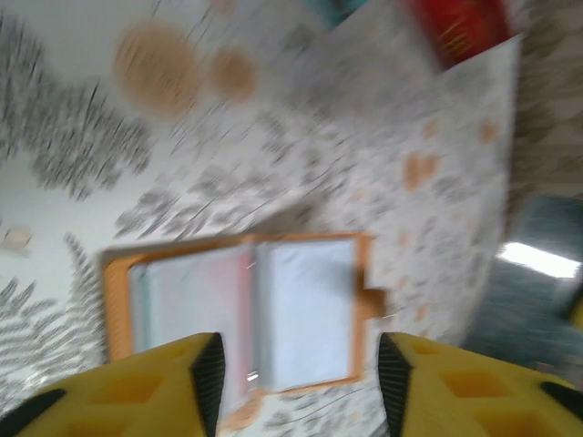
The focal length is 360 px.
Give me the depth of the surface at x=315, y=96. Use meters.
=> ~0.240 meters.
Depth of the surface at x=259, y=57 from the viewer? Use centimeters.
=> ~20.3 centimeters.
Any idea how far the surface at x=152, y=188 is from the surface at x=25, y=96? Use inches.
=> ~2.3 inches.
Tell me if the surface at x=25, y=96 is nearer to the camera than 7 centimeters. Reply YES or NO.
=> NO.
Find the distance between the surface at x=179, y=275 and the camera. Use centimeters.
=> ~17.0 centimeters.
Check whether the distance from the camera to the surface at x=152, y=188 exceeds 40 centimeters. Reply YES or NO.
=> NO.
